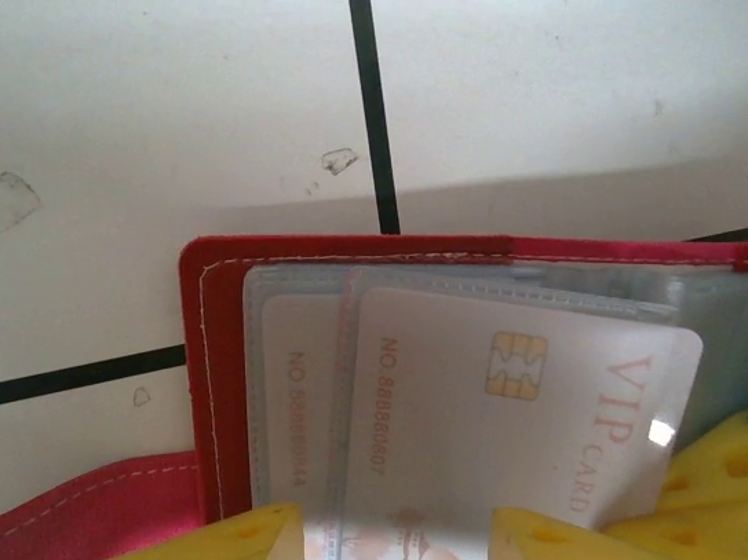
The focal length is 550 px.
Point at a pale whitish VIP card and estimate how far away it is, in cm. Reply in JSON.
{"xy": [491, 405], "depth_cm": 9.2}
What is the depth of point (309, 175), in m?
0.10
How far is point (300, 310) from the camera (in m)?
0.09
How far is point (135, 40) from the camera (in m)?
0.09
